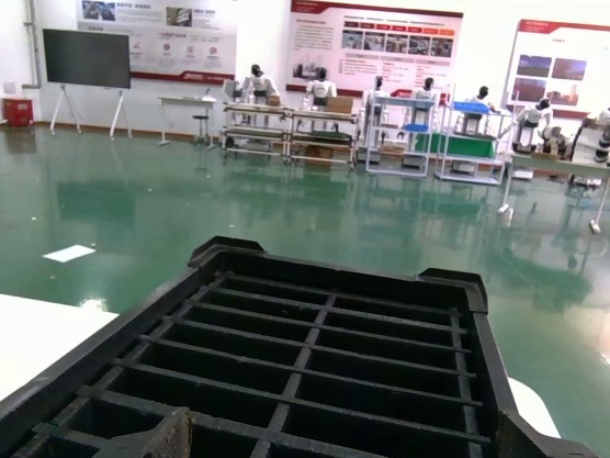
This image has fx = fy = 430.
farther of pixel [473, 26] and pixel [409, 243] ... pixel [473, 26]
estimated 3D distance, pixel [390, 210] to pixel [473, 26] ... 3.5 m
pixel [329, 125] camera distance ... 6.1 m
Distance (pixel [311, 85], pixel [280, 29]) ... 1.0 m
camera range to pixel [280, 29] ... 6.4 m
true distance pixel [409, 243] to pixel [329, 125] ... 3.1 m
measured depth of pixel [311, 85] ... 6.1 m
